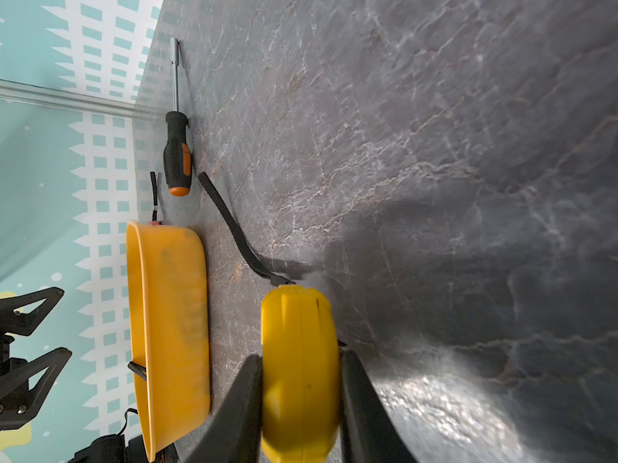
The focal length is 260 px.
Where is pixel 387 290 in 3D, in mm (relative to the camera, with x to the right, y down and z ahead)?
(34, 24, 117)

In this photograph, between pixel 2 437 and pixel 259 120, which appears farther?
pixel 2 437

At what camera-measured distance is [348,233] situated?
5.22 inches

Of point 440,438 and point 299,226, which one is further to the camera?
point 299,226

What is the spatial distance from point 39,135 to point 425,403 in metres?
0.971

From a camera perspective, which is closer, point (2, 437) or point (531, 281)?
point (531, 281)

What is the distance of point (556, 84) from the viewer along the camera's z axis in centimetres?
7.2

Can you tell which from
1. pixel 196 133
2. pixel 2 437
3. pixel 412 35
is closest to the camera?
pixel 412 35

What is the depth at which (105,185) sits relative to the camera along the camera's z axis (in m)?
0.742

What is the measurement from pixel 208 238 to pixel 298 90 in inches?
7.67

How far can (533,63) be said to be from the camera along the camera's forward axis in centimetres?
7.5

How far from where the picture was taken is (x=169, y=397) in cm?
27.1

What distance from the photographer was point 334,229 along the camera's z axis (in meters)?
0.140

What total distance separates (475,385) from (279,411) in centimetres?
6.7

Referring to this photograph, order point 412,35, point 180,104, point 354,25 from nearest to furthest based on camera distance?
point 412,35
point 354,25
point 180,104

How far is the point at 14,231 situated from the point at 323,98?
883 mm

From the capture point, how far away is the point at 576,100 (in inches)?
2.74

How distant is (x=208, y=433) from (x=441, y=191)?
9.9 centimetres

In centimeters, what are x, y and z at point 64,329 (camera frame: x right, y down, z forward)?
(-65.4, 24.3, 68.4)

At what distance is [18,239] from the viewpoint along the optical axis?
24.67 inches

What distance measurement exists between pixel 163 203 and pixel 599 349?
0.536m

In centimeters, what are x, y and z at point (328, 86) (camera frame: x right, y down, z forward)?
(1.0, -7.1, 13.7)

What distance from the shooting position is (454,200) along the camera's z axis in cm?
9.4
